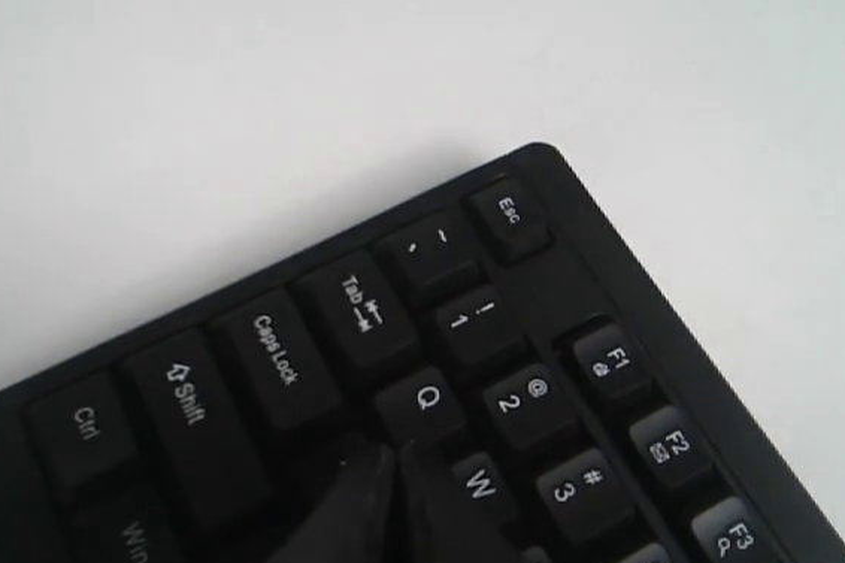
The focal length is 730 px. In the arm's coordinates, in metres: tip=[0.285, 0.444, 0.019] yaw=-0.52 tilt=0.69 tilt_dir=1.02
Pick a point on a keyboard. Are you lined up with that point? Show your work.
Keyboard: at (484, 321)
Where the gripper would land, going straight down: (385, 544)
Gap right in the picture ~ 0.019 m
Gap up in the picture ~ 0.042 m
Picture right, in the arm's axes = (cos(yaw), sin(yaw)) = (cos(-0.52), sin(-0.52)) = (0.868, -0.497)
Picture up, in the arm's axes = (-sin(yaw), cos(yaw)) = (0.497, 0.868)
Move = gap right * picture right + gap up * picture up = 0.019 * (0.868, -0.497) + 0.042 * (0.497, 0.868) = (0.037, 0.027) m
New position = tip + move = (0.285, 0.444) + (0.037, 0.027) = (0.322, 0.471) m
Length of the move = sqrt(0.037**2 + 0.027**2) = 0.046 m
Lined up (within 0.02 m)? 0.046 >= 0.02, so no
